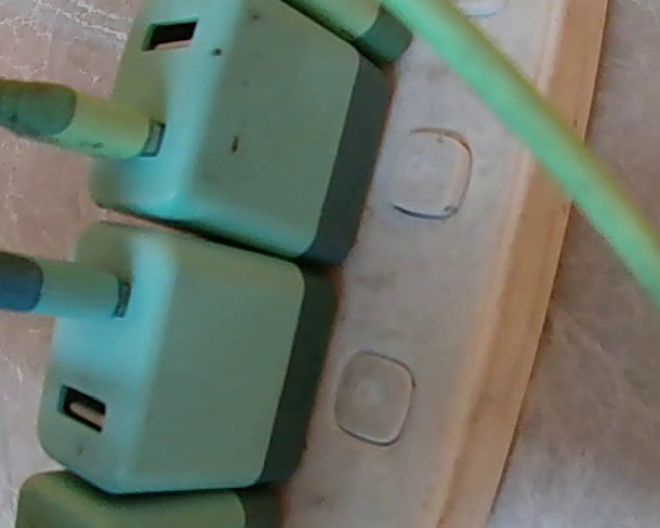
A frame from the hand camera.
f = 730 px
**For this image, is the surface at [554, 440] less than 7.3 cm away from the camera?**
No

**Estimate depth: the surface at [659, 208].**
13.5 cm

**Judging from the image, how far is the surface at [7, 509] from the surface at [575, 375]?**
21.1 cm

